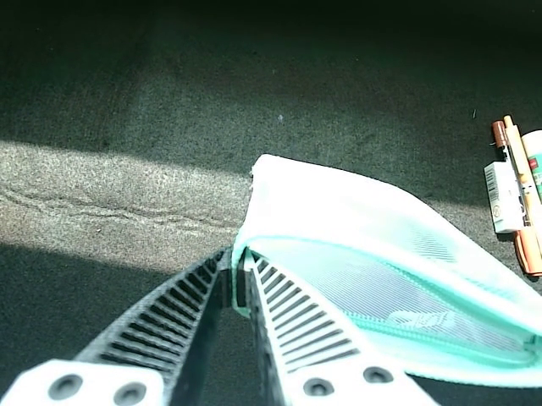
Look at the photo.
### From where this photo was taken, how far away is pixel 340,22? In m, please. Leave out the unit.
0.343

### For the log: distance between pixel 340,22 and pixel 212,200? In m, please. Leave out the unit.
0.198

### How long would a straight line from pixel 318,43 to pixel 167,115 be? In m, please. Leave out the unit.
0.146

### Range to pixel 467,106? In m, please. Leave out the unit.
0.324

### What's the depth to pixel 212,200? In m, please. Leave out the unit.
0.296

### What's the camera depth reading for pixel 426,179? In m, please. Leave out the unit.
0.306

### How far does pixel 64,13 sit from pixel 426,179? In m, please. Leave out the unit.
0.341

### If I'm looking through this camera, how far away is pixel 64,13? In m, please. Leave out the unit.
0.337

